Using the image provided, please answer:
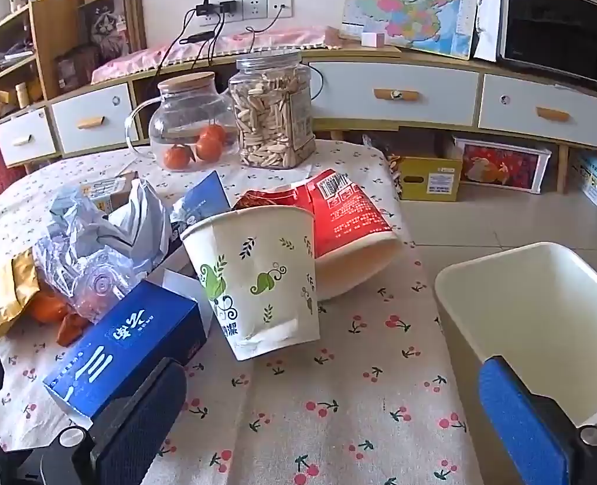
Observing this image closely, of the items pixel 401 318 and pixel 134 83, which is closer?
pixel 401 318

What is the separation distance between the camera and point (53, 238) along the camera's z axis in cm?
29.2

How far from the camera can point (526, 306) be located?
0.424m

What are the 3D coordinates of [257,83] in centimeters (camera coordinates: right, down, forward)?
(-5.5, -20.0, 42.3)

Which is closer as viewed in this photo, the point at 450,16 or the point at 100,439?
the point at 100,439

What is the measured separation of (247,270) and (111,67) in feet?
3.912

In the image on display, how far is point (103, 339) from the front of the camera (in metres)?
0.198

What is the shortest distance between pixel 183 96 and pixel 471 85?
795mm

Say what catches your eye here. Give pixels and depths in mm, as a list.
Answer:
- paper cup (259, 284): 198 mm
- white bin (552, 325): 407 mm

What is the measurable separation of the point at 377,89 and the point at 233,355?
886mm

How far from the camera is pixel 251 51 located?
92.0 cm

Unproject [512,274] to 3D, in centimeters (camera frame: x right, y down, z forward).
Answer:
(26.4, 3.7, 39.2)

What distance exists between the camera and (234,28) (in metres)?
1.109

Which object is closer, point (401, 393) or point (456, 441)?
point (456, 441)

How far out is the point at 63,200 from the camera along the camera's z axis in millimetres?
389

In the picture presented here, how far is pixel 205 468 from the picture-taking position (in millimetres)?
166

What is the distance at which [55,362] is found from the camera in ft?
0.765

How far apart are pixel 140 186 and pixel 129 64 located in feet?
3.363
